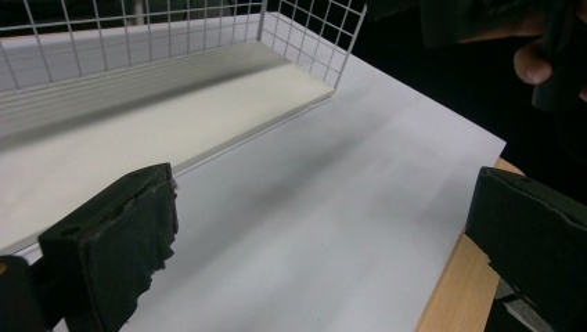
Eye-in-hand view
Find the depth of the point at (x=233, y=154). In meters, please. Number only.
0.301
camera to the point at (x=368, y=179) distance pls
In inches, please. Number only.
12.9
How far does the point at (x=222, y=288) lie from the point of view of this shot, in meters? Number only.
0.206
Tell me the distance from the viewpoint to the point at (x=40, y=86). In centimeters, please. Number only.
27.8
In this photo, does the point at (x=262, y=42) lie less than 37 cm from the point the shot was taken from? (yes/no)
no
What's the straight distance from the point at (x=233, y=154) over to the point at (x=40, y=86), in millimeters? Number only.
188
